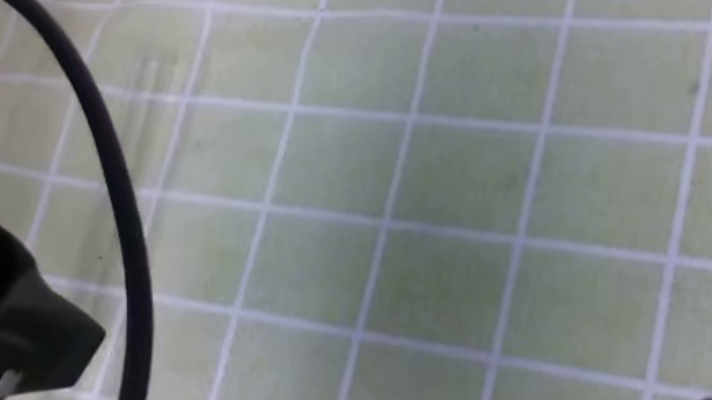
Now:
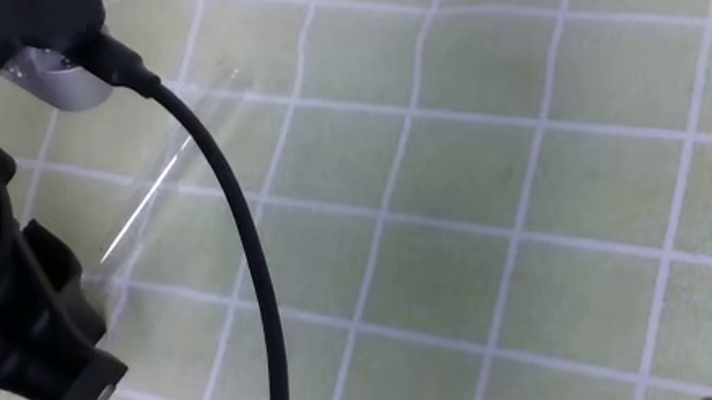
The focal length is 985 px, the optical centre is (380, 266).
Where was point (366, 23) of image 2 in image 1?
[365, 28]
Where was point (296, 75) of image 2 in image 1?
[295, 81]
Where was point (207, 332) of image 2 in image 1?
[208, 341]
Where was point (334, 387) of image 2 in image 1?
[337, 396]
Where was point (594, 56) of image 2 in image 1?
[596, 59]
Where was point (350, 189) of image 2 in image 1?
[351, 196]
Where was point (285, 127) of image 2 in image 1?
[284, 134]
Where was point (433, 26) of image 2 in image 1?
[433, 31]
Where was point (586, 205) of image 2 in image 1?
[589, 211]
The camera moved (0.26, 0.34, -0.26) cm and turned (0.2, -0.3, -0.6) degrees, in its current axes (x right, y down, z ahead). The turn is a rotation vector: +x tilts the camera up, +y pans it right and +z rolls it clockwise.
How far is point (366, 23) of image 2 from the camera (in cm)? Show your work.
In image 1: (365, 28)
Lens distortion: small
Corrected for the turn = (365, 28) rotated by (-0.2, 0.3, 0.6) degrees = (373, 32)
Disparity in y = 32 - 23 = 9 px, too small to triangulate
Depth ≈ 36.2 cm
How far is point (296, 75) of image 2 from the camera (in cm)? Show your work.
In image 1: (295, 81)
Lens distortion: small
Corrected for the turn = (295, 81) rotated by (-0.2, 0.3, 0.6) degrees = (302, 84)
Disparity in y = 84 - 75 = 9 px, too small to triangulate
Depth ≈ 36.6 cm
